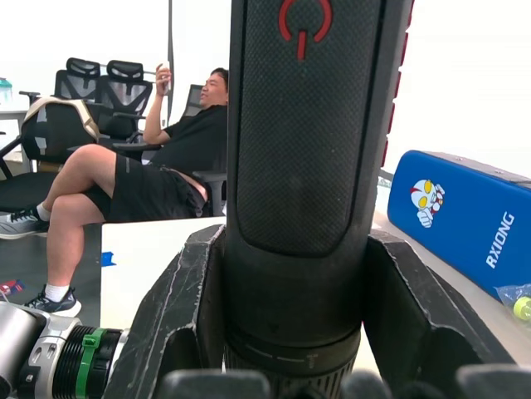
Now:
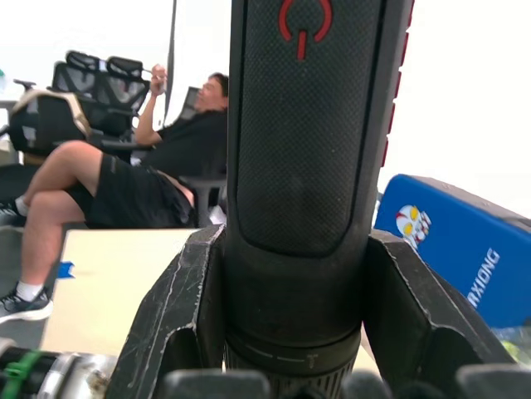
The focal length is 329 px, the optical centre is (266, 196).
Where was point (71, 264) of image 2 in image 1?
[111, 254]
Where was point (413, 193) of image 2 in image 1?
[426, 167]
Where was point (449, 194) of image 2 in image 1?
[461, 165]
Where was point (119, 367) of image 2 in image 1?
on the gripper
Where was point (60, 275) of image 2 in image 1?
[104, 264]
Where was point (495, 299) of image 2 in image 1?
[513, 259]
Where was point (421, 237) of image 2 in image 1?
[437, 208]
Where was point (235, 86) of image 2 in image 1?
on the gripper
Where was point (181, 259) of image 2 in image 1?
on the gripper
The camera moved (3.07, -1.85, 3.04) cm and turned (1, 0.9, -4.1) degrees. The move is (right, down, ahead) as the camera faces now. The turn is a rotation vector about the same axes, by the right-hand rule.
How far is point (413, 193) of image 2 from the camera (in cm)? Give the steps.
Match in image 1: (426, 167)
Lens distortion: small
Without the rotation = (426, 167) rotated by (-1, -0.9, 4.1) degrees = (421, 184)
Shift in y = 184 − 193 = -9 px, too small to triangulate
Depth by eye ≈ 67.5 cm
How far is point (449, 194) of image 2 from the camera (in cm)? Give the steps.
Match in image 1: (461, 165)
Lens distortion: small
Without the rotation = (461, 165) rotated by (-1, -0.9, 4.1) degrees = (455, 185)
Shift in y = 185 − 194 = -9 px, too small to triangulate
Depth by eye ≈ 60.9 cm
